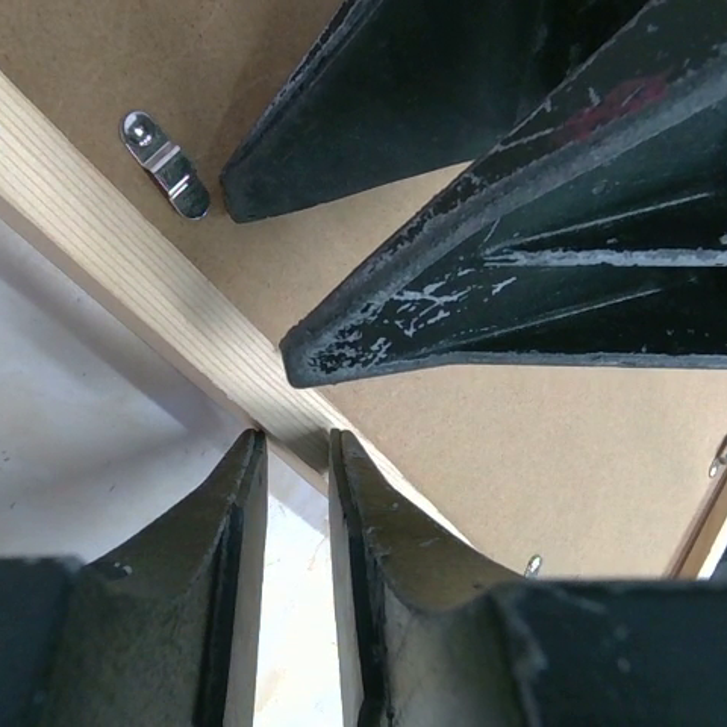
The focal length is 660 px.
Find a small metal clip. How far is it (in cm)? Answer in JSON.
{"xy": [159, 155], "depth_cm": 12.6}
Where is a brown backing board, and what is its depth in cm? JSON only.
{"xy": [556, 455], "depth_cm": 22.9}
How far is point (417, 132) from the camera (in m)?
0.130
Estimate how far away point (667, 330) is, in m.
0.104
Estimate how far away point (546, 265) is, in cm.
9.5
